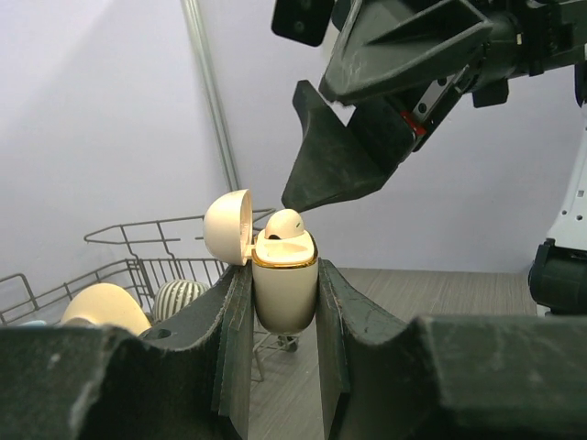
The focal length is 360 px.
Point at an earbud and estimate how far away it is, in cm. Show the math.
Location: (286, 224)
Endpoints: (267, 224), (303, 224)
Size in pixels = 303 - 267 = 36 px
Actual size ≈ 1.3 cm
Depth = focal length · actual size / size in pixels = 360 · 1.3 / 36 = 13.0 cm
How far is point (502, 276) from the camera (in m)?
0.69
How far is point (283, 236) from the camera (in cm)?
12.4
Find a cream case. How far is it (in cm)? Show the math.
Location: (282, 252)
Endpoints: (226, 193), (313, 315)
Size in pixels = √((313 - 226)² + (315 - 193)²) = 150 px
Actual size ≈ 5.2 cm
Depth = focal length · actual size / size in pixels = 360 · 5.2 / 150 = 12.5 cm
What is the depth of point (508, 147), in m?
0.66
